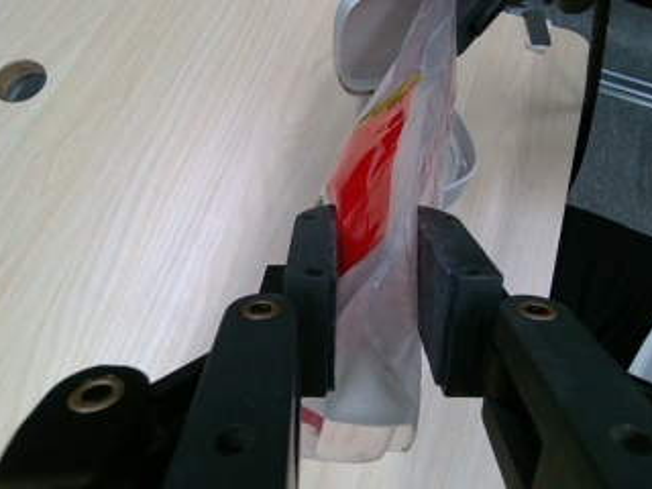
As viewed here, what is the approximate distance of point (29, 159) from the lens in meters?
0.397

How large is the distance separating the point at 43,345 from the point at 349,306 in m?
0.330

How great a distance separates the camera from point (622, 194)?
41.89 inches

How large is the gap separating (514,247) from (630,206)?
35.80 inches

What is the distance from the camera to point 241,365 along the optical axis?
0.065 meters

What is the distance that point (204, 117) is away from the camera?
1.352 feet

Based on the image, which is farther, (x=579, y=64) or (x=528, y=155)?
(x=579, y=64)

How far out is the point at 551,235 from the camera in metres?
0.371

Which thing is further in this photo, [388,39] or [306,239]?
[388,39]

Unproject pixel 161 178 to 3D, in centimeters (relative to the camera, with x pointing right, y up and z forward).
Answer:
(-14.2, 5.8, 39.0)

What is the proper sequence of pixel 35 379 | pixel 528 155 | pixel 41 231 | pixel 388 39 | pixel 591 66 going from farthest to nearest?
pixel 591 66, pixel 528 155, pixel 41 231, pixel 35 379, pixel 388 39

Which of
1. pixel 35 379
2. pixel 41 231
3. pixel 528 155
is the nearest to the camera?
pixel 35 379

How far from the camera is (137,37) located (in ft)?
1.460

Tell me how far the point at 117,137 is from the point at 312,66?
0.635 ft

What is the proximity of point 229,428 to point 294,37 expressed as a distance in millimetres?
454

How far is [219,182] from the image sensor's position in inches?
15.31

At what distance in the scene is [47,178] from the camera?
39.1 centimetres

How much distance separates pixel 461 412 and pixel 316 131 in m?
0.266

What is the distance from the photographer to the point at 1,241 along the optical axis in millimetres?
371

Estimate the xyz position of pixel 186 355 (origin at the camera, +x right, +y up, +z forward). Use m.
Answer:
(-0.105, -0.084, 0.338)

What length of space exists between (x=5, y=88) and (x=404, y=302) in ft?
1.579

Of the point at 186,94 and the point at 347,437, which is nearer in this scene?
the point at 347,437

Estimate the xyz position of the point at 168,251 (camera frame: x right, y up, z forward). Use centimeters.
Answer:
(-12.9, -0.6, 36.7)
